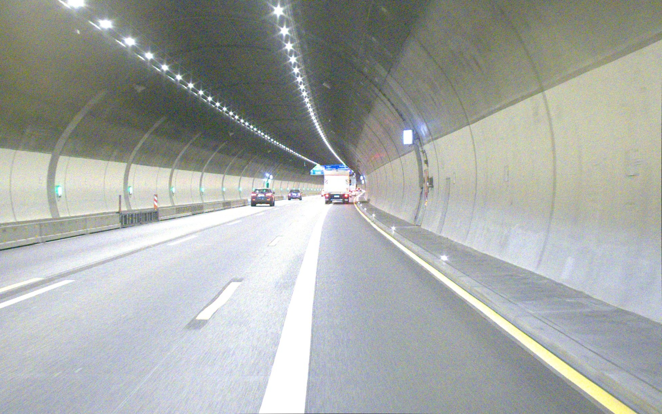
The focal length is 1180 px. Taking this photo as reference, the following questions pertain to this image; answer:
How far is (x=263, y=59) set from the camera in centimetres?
6171

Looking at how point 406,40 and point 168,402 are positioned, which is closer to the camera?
point 168,402

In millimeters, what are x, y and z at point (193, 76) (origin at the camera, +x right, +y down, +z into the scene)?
(-7211, -6713, 63196)

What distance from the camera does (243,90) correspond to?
260ft

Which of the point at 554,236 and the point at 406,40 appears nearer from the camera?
the point at 554,236

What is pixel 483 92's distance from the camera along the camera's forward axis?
26430 millimetres

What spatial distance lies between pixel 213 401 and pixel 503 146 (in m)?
18.2

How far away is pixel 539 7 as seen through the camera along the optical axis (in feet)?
57.0

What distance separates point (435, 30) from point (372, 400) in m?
19.2

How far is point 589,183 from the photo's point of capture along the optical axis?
1743 cm

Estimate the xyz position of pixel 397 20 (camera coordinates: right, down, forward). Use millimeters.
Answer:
(1740, -4632, 30178)

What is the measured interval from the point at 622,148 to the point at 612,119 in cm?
52

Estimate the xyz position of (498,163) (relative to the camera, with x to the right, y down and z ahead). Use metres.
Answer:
(3.88, -0.90, 27.04)

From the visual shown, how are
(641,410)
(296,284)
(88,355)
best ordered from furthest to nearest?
(296,284) > (88,355) > (641,410)

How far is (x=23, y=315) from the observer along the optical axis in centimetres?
1361

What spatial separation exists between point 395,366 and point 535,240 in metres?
11.2

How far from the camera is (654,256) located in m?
13.3

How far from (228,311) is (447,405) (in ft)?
21.2

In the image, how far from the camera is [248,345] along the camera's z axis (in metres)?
11.5

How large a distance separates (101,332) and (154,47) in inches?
1580

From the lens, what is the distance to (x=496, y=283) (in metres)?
18.3

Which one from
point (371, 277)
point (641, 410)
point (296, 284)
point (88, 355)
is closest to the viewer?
point (641, 410)

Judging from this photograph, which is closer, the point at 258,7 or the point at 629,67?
the point at 629,67
